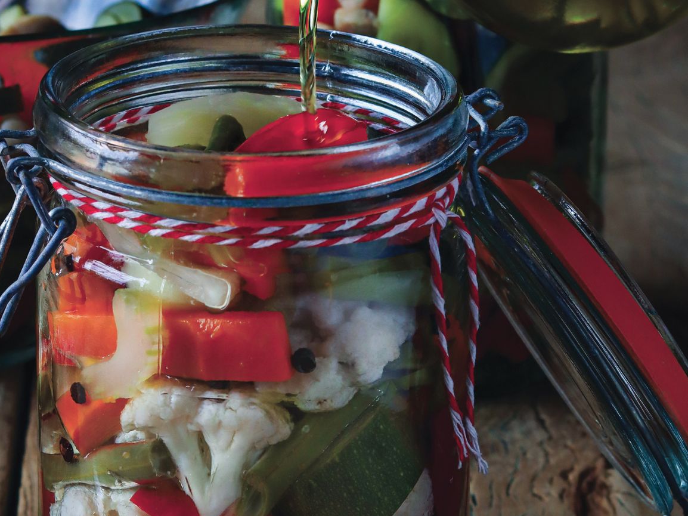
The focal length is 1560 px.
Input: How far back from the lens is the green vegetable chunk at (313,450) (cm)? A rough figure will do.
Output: approx. 37 cm
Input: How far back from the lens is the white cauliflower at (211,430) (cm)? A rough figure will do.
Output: approx. 37 cm
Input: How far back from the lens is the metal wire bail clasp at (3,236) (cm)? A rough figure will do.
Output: approx. 39 cm
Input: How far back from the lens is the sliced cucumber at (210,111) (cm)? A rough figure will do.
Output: approx. 41 cm
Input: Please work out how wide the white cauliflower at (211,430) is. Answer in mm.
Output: approx. 34 mm
